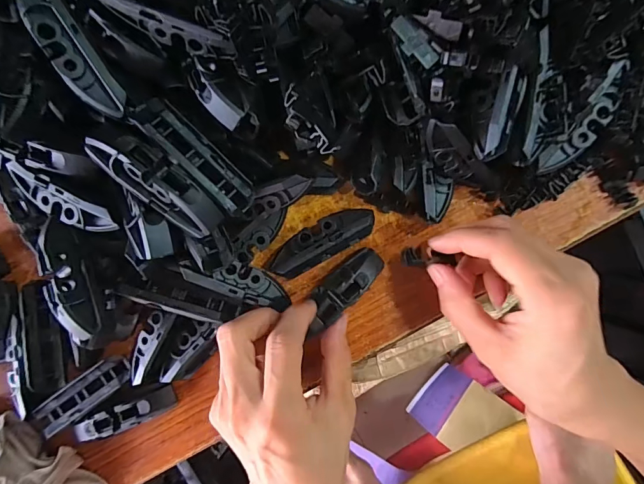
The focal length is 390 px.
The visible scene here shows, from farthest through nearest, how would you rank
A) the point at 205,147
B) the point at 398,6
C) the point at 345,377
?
the point at 345,377 > the point at 205,147 > the point at 398,6

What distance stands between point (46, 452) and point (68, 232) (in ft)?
0.527

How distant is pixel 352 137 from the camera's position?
23.3 cm

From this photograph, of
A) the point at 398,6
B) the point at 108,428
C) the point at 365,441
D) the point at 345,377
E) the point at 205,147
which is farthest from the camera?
the point at 365,441

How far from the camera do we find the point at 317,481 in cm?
20.4

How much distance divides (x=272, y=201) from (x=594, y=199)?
0.198 metres

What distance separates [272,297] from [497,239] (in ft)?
0.432

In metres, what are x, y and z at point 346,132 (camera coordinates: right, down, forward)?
(0.014, -0.064, 0.231)

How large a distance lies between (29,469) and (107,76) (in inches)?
9.91

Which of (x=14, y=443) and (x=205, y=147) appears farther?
(x=14, y=443)

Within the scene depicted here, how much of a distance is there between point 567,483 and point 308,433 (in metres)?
0.346

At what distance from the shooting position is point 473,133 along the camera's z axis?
20.7 cm

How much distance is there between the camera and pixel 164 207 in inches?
7.75

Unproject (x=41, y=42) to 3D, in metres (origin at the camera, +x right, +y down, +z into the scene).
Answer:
(-0.129, -0.092, 0.182)

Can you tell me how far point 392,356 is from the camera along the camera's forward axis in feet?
1.492

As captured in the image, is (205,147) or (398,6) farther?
(205,147)

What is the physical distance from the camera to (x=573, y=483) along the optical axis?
0.388m

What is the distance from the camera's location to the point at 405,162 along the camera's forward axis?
237 millimetres

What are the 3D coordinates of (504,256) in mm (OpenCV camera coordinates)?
(89, 7, 192)

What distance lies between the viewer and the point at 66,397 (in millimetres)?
258

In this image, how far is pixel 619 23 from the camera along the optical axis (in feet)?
0.645

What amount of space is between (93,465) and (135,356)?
0.088 metres
